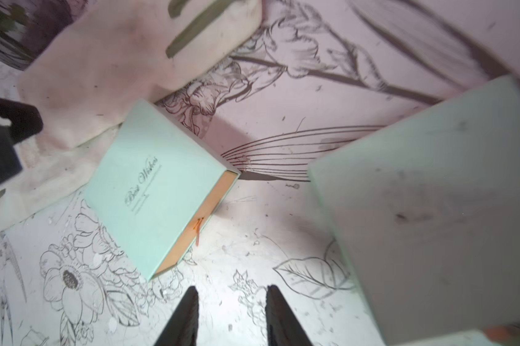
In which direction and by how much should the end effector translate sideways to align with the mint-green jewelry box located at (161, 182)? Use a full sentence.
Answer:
In the left-right direction, the mint-green jewelry box located at (161, 182) is displaced from the claw by 0.050 m to the left.
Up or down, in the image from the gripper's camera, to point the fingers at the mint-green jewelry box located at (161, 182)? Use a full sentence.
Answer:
For the fingers to point right at the mint-green jewelry box located at (161, 182), the wrist-cam view says move up.
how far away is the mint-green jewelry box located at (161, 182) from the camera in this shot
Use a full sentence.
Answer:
The mint-green jewelry box located at (161, 182) has a depth from the camera of 0.146 m.
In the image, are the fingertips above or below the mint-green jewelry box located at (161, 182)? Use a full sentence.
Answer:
The fingertips appear below the mint-green jewelry box located at (161, 182) in the image.
